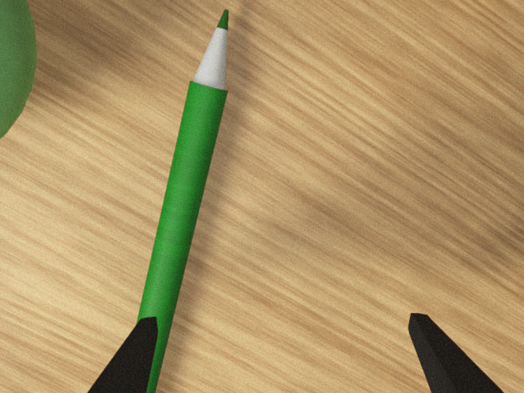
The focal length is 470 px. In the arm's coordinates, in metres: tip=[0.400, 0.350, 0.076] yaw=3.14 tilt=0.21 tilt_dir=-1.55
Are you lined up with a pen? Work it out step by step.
Pen: pixel (185, 191)
Spot straight below the gripper: (279, 289)
Gap right in the picture: about -0.028 m
Gap up in the picture: about 0.036 m
Picture right, in the arm's axes = (cos(yaw), sin(yaw)) = (cos(3.14), sin(3.14)) = (-1.000, 0.002)
Picture up, in the arm's axes = (-sin(yaw), cos(yaw)) = (-0.002, -1.000)
Move = gap right * picture right + gap up * picture up = -0.028 * (-1.000, 0.002) + 0.036 * (-0.002, -1.000) = (0.028, -0.036) m
New position = tip + move = (0.400, 0.350) + (0.028, -0.036) = (0.428, 0.314) m
Distance to move = sqrt(0.028^2 + (-0.036)^2) = 0.046 m
Lined up (within 0.02 m)? 0.046 >= 0.02, so no
